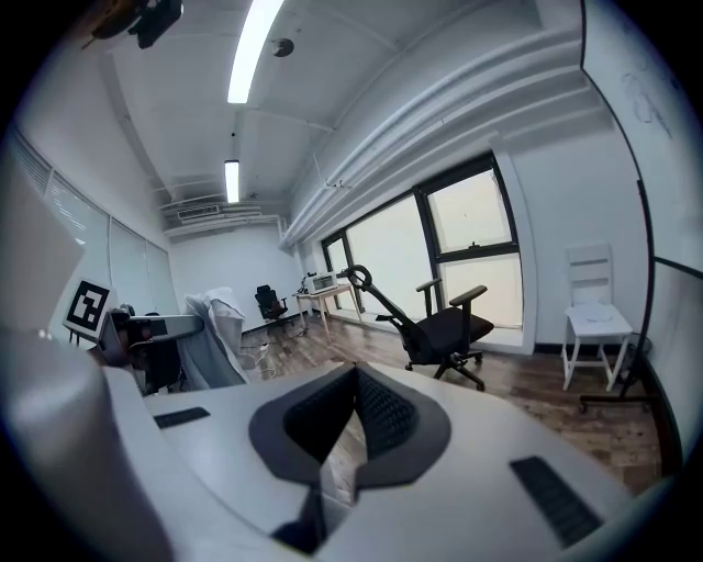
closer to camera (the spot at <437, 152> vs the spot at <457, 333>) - the spot at <457, 333>
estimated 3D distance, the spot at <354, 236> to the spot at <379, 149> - 1.70 m
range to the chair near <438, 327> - 1.11 m
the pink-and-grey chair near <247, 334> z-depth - not found
